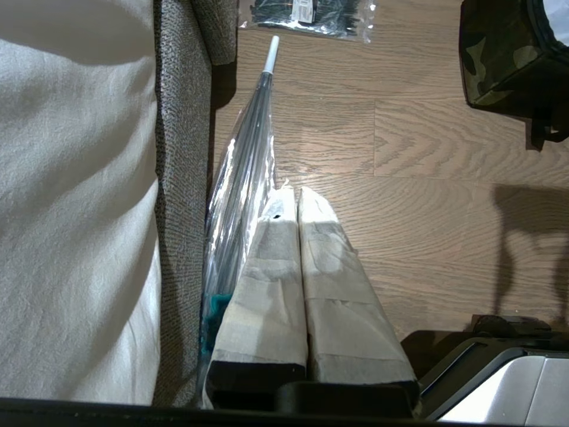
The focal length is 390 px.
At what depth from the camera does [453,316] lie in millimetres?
630

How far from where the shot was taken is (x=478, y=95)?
2.090 feet

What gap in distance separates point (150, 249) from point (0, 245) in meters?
0.143

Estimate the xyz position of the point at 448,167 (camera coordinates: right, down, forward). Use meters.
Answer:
(0.268, -0.075, 0.654)

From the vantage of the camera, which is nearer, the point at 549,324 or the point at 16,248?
the point at 16,248

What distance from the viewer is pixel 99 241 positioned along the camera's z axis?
210 mm

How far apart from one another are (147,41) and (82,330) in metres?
0.211

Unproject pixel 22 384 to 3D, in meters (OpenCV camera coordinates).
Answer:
(-0.105, 0.068, 0.145)

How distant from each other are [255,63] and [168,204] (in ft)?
1.384

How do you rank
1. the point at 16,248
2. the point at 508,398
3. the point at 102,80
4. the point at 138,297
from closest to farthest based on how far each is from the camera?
the point at 16,248, the point at 102,80, the point at 138,297, the point at 508,398

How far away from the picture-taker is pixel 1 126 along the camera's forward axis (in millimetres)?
134

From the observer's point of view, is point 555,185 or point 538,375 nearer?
point 538,375

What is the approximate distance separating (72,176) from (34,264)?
0.153 ft

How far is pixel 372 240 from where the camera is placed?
639 millimetres

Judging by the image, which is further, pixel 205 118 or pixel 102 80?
pixel 205 118

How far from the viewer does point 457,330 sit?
0.628 m

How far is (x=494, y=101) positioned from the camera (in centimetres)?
63.6

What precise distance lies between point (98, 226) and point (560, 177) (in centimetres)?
71.3

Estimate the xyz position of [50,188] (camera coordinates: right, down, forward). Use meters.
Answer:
(-0.105, -0.011, 0.165)

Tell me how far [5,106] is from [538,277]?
0.728 meters

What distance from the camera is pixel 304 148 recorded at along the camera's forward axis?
65.3 centimetres

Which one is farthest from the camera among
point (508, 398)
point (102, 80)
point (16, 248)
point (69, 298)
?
point (508, 398)

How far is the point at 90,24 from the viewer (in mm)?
198
